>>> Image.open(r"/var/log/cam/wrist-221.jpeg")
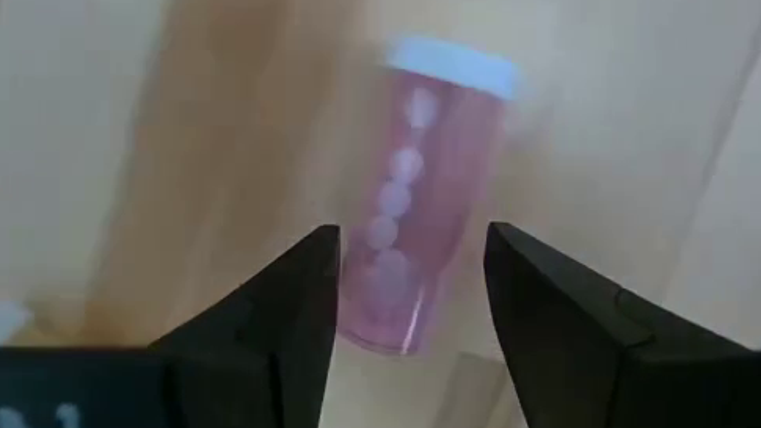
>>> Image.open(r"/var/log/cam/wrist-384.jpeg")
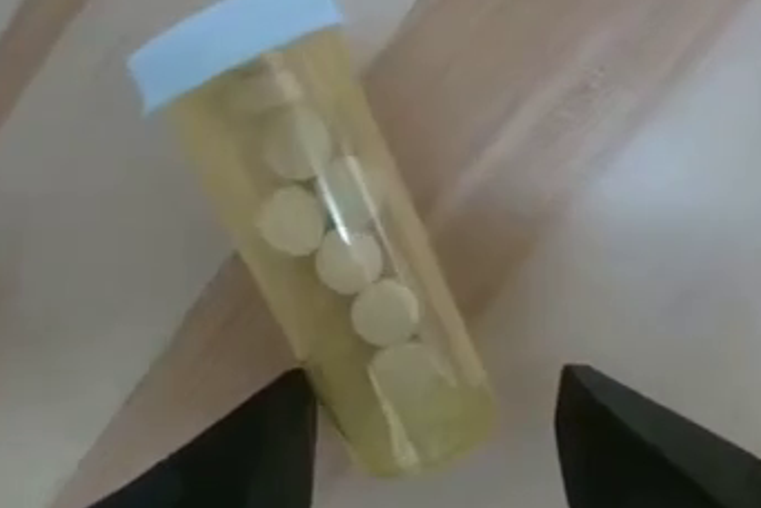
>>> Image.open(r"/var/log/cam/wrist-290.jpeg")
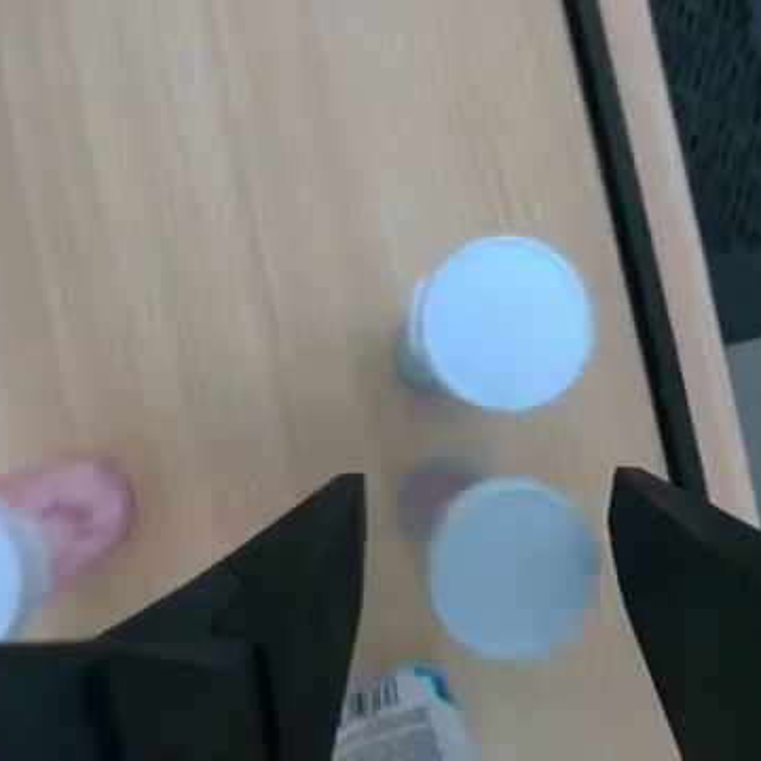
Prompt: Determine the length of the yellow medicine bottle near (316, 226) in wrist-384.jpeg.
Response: It measures roughly 62mm.

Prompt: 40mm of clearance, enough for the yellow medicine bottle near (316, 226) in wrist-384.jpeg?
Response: yes

